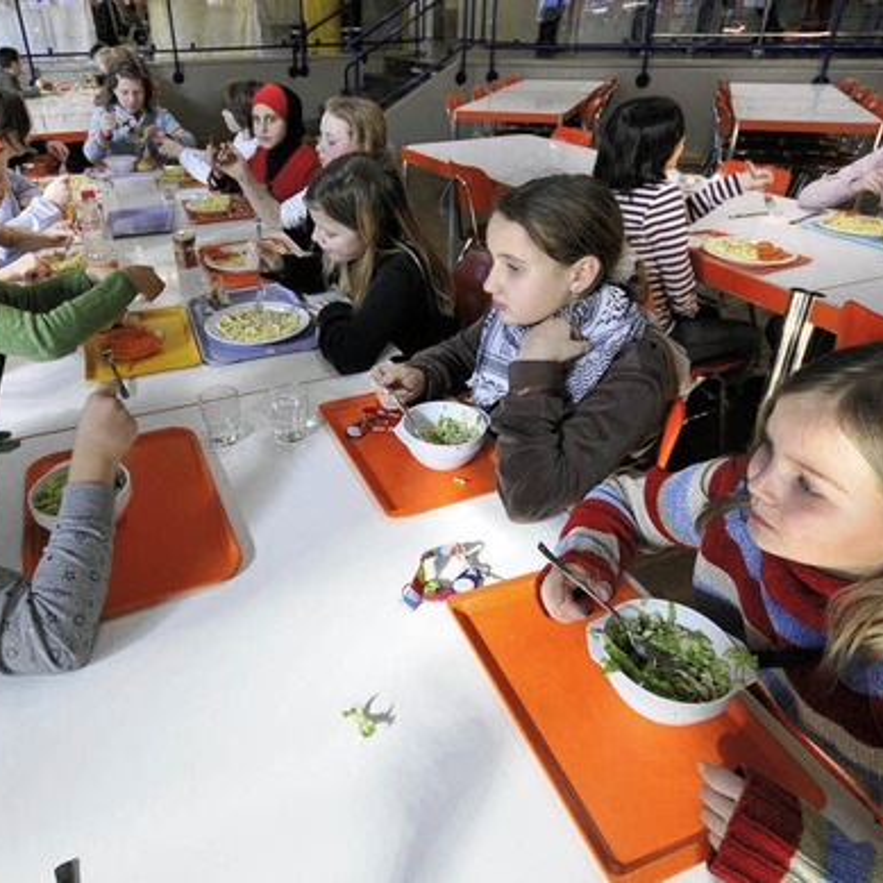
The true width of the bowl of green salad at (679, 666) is 153 mm.
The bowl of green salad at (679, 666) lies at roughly 786 mm from the camera.
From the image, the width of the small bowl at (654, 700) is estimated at 146 mm.
